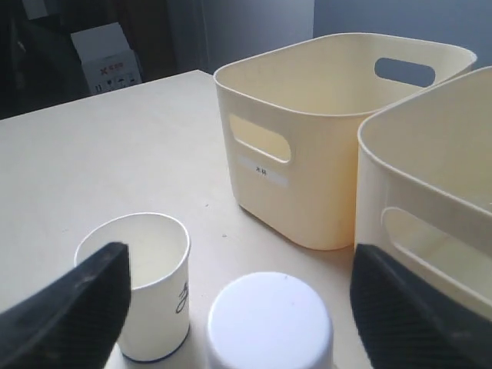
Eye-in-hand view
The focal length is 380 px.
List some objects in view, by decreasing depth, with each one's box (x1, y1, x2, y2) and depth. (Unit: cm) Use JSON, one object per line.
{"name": "beige plastic basket", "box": [214, 34, 476, 250], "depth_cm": 28.4}
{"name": "white cup", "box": [75, 213, 191, 363], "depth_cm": 24.9}
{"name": "beige plastic basket", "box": [356, 68, 492, 319], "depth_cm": 19.3}

